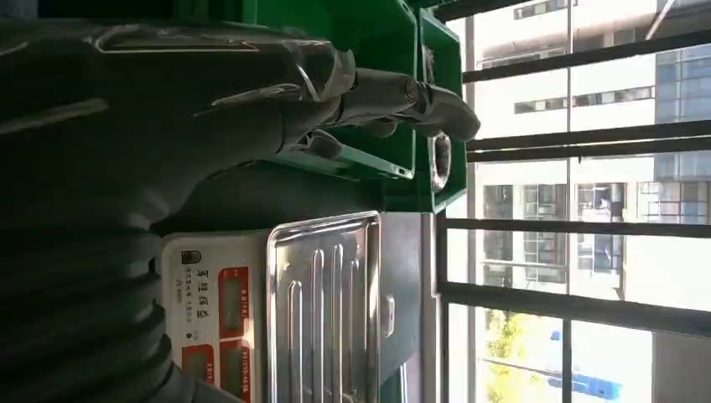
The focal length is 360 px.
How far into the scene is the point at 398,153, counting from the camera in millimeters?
around 594 mm
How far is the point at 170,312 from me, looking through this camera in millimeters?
around 316 mm
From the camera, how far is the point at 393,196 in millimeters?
around 778 mm
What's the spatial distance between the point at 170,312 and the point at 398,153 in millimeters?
around 404 mm
